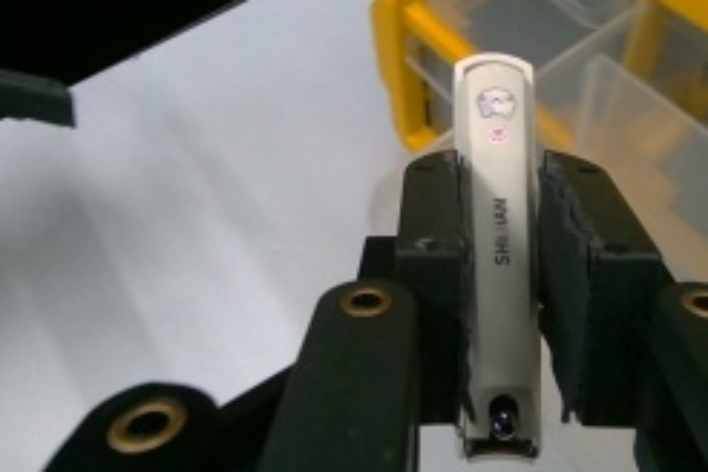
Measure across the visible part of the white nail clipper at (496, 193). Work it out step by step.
Physical size ≈ 5.7 cm
Edges: (494, 53), (502, 453)
Size in pixels = √((502 - 494)² + (453 - 53)²) = 400 px
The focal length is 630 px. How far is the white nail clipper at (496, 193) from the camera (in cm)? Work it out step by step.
Depth = focal length · physical size / size in pixels = 630 · 5.7 / 400 = 9.0 cm
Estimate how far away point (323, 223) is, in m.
0.373
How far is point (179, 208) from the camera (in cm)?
38.3
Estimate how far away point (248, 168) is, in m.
0.399
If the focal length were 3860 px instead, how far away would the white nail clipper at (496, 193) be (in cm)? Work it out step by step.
Depth = focal length · physical size / size in pixels = 3860 · 5.7 / 400 = 55.0 cm
